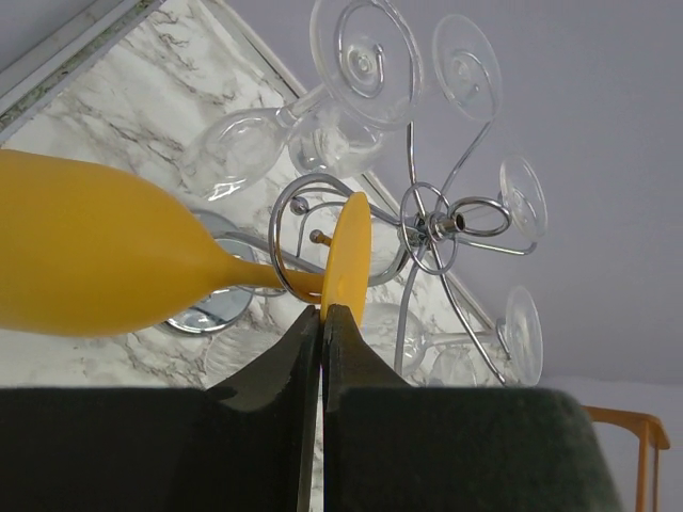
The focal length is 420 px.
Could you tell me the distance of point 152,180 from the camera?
0.46 m

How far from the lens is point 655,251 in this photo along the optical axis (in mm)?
626

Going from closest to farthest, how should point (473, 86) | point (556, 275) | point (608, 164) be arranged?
point (473, 86) → point (608, 164) → point (556, 275)

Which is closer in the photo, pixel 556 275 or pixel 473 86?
pixel 473 86

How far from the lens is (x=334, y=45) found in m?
0.19

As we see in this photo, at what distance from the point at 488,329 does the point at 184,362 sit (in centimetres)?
69.5

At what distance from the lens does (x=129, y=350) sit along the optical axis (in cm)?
42.1

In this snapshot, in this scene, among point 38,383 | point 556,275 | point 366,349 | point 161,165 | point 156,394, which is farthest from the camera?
point 556,275

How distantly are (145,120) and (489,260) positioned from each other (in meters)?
0.62

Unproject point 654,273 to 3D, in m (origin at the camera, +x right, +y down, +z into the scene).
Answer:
(0.496, 0.019, 0.664)

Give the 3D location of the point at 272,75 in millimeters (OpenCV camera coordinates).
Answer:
(-103, -264, 590)

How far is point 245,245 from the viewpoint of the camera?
0.50 metres

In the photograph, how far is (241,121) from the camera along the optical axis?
0.54 meters

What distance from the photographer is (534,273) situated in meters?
0.78

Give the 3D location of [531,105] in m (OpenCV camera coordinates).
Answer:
(0.232, -0.195, 0.516)

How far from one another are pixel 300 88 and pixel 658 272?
630 millimetres

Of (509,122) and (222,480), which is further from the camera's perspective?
(509,122)

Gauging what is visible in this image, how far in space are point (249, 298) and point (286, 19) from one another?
36.7cm

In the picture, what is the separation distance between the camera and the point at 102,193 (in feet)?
0.49

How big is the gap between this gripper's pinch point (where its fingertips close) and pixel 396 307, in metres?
0.58

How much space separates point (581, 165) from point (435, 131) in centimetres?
20.1

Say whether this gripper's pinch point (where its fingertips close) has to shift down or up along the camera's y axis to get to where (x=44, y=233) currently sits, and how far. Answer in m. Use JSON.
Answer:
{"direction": "up", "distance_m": 0.028}

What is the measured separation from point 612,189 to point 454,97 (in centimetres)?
42.6

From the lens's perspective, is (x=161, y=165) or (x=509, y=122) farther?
(x=509, y=122)

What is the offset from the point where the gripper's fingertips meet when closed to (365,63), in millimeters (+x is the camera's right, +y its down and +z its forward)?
(17, -114, 51)

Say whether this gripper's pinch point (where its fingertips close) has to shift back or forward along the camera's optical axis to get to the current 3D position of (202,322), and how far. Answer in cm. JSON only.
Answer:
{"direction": "forward", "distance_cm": 30.6}

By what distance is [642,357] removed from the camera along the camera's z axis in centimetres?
86.8
